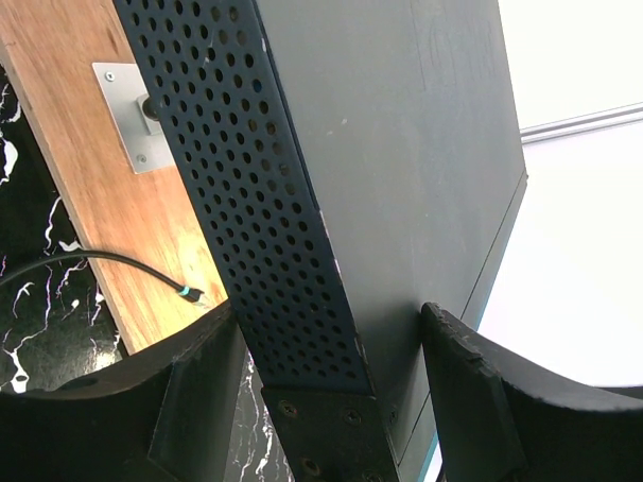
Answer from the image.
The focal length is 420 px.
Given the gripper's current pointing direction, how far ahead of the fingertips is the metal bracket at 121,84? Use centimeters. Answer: 28.4
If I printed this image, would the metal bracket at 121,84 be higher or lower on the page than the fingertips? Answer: higher
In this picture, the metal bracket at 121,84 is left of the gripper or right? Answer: left
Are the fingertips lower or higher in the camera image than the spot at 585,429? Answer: higher
